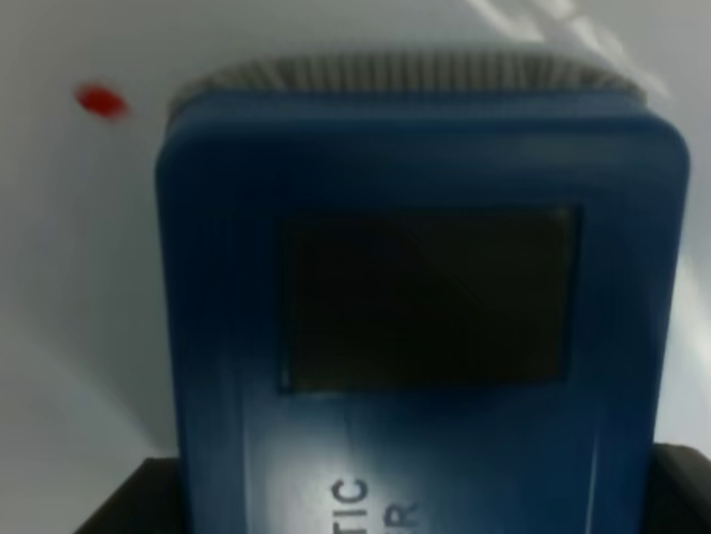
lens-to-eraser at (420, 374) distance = 4.0in
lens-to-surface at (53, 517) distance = 5.2in
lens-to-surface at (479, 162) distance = 3.7in
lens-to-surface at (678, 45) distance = 4.4in
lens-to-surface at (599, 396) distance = 4.1in
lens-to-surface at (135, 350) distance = 4.8in
